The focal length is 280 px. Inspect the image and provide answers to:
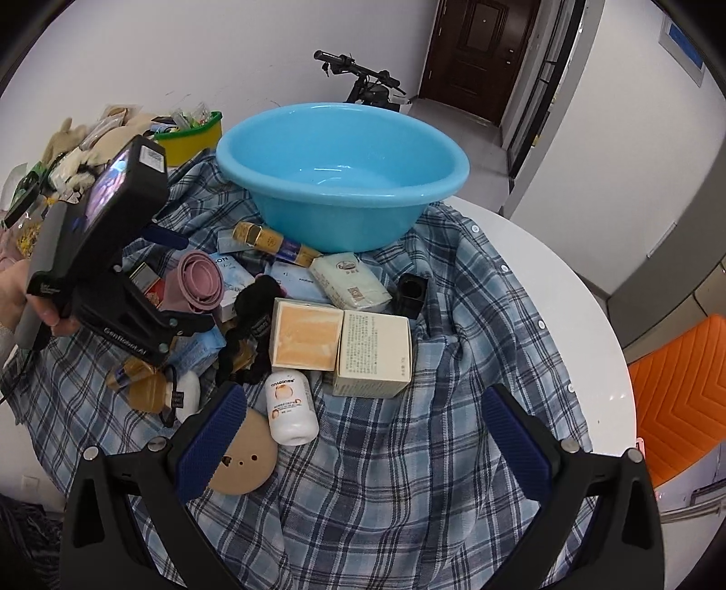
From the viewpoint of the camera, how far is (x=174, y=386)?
0.189 m

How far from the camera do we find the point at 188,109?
0.615 m

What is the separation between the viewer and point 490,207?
173.0cm

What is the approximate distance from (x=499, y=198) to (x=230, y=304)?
210.5cm

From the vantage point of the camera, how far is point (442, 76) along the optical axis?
268.3 cm

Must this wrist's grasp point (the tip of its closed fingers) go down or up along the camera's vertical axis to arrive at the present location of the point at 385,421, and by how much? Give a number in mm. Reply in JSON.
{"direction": "down", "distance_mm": 70}

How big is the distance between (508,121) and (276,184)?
3.506 metres

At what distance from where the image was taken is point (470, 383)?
9.85 inches

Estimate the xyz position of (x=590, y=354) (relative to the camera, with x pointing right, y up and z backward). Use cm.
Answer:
(34.2, -7.5, -30.8)

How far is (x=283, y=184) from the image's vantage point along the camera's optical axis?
0.204 metres

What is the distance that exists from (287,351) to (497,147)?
3210 millimetres

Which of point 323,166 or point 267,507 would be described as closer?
point 267,507

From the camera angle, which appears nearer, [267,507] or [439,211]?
[267,507]

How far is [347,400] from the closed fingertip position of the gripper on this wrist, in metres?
0.131

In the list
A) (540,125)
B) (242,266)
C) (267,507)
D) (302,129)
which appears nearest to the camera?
(267,507)

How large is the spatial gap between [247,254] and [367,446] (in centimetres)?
24.3

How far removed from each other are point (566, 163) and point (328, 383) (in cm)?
149.1

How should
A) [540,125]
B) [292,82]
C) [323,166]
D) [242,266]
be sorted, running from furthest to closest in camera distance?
[540,125], [292,82], [323,166], [242,266]

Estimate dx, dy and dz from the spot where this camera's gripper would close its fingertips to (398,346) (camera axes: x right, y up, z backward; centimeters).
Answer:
(2.8, 0.3, -8.8)

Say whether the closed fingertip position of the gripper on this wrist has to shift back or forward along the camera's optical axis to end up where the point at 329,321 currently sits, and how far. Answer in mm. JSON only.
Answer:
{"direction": "forward", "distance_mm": 83}

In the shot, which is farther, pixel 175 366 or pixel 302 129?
pixel 302 129

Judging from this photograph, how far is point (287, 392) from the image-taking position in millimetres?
207

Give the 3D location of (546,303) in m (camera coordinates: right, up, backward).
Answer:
(0.273, 0.000, -0.349)

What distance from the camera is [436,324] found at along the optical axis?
0.280 metres

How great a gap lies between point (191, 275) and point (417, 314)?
223 millimetres

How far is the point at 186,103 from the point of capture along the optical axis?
0.587 meters

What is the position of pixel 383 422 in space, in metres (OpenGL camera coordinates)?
(0.019, -0.107, -0.238)
